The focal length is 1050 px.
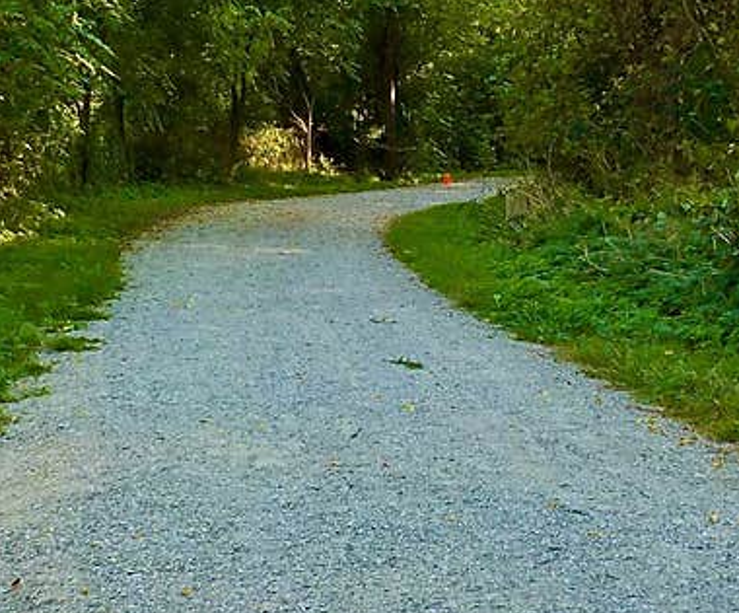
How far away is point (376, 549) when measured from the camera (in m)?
3.60

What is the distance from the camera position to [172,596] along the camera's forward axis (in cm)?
327

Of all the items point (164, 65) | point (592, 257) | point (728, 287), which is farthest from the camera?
point (164, 65)

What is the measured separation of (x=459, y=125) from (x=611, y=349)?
72.2 ft

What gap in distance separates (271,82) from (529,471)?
20.1 metres

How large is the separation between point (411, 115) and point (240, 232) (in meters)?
13.8

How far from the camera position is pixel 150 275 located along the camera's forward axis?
32.8 feet

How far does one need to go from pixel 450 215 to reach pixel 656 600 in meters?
11.9

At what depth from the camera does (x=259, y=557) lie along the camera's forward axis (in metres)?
3.55

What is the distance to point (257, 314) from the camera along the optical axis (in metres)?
8.01

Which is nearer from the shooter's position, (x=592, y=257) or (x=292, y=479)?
(x=292, y=479)

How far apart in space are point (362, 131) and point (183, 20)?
857 cm

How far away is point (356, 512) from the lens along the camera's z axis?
12.9 ft

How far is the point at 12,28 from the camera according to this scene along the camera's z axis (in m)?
8.37

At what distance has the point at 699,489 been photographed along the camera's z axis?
4.19 meters

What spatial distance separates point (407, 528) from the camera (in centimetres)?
378

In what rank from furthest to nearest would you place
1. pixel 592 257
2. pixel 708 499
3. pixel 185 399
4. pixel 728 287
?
pixel 592 257
pixel 728 287
pixel 185 399
pixel 708 499

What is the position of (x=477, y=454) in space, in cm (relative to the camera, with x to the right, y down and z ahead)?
(48, 65, 465)

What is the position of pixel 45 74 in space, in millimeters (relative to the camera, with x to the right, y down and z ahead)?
(-2691, -1934, 8891)

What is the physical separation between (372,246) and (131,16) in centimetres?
532

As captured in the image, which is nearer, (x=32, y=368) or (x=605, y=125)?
(x=32, y=368)

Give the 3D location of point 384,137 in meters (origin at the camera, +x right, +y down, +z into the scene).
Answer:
(0.37, -4.08, 25.32)

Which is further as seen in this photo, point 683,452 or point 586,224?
point 586,224
